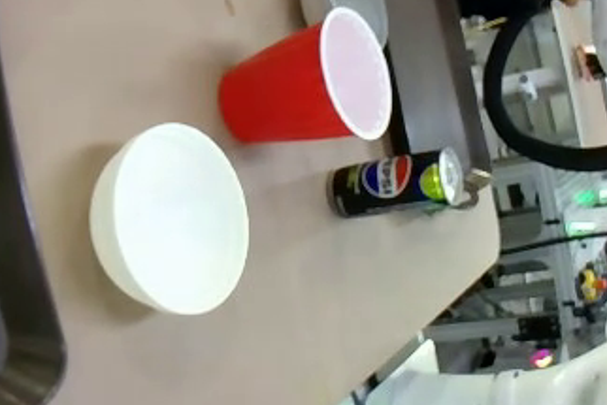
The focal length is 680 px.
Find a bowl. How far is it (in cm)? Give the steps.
Location: (166, 211)
Endpoints: (169, 123), (169, 311)
Span in pixels = 311 − 123 = 188 px
Actual span ≈ 10.9 cm
Depth = focal length × actual span / span in pixels = 680 × 10.9 / 188 = 39.4 cm
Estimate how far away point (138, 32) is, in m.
0.442
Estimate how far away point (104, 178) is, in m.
0.352
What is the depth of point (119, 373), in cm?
39.0
